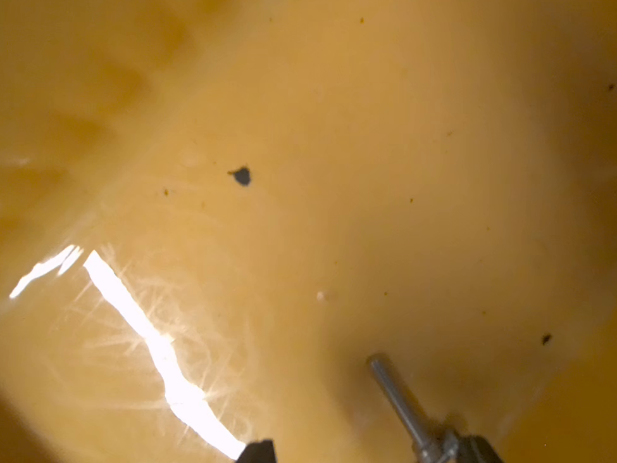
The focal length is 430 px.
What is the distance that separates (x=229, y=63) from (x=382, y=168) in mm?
52

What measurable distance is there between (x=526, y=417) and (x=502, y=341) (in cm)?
2.6

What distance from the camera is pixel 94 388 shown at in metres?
0.13

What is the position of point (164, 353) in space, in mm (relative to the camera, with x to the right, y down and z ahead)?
(-41, 33, 132)

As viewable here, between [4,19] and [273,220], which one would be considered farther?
[273,220]

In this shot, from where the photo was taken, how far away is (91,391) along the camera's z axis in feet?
0.44

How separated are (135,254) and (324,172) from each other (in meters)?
0.06

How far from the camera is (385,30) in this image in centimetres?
11.9

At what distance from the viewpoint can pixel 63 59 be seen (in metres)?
0.09

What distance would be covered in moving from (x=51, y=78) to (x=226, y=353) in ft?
0.26

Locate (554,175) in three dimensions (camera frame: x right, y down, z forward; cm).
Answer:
(7.8, -1.6, 12.6)

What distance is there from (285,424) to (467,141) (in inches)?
3.89

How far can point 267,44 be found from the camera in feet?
0.39

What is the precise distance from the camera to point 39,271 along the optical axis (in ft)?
0.42

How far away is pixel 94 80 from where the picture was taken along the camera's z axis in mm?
100

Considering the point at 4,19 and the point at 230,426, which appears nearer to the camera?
the point at 4,19

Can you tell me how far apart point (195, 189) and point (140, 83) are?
29mm

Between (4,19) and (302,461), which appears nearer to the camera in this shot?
(4,19)

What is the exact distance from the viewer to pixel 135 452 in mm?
136

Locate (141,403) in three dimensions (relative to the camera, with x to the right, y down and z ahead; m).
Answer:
(-0.048, 0.047, 0.134)

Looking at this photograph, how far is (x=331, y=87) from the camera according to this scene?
0.12m
